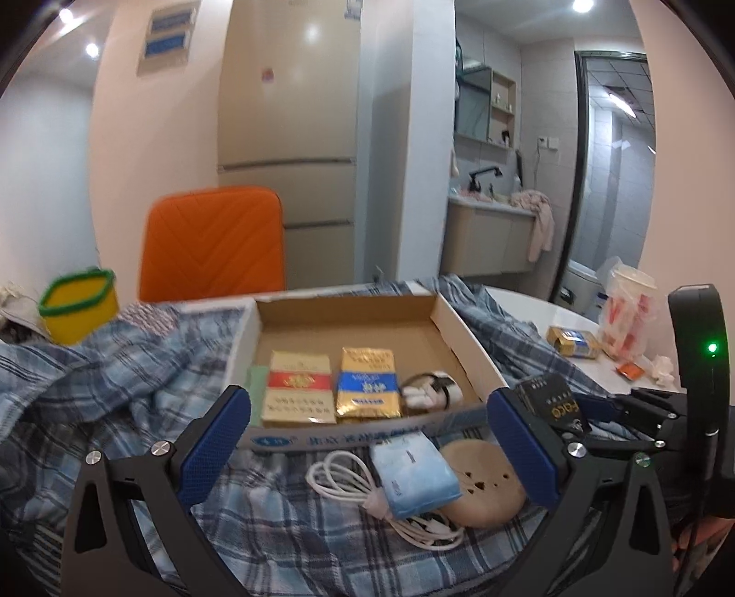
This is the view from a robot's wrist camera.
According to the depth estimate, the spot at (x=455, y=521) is 13.5 centimetres from the camera.
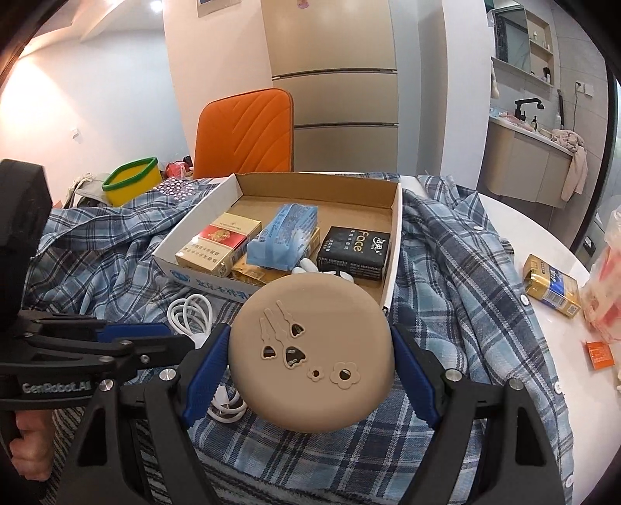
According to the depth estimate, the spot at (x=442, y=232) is 21.0 centimetres from the camera.
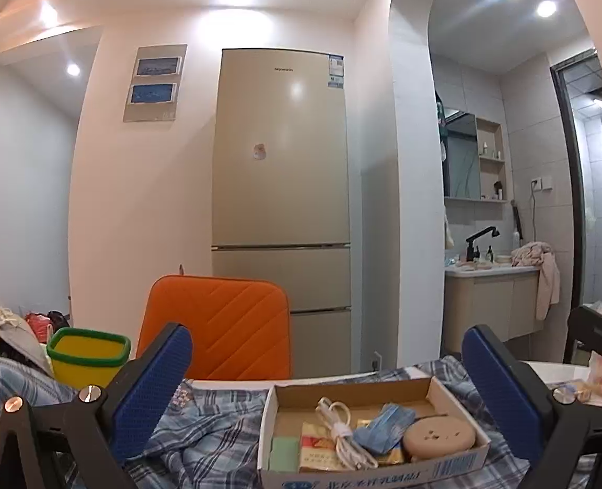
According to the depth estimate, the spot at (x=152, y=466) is 25.1 centimetres from the camera.
